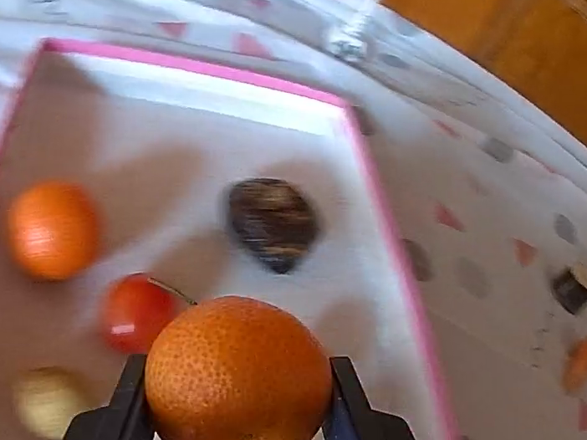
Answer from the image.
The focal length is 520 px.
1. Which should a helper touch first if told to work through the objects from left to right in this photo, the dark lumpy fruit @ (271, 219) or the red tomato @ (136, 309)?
the red tomato
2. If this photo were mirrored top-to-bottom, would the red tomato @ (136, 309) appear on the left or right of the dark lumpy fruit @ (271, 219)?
left
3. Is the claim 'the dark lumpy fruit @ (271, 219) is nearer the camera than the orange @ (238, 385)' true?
no
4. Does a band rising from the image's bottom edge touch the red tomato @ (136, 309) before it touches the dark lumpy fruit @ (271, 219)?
yes
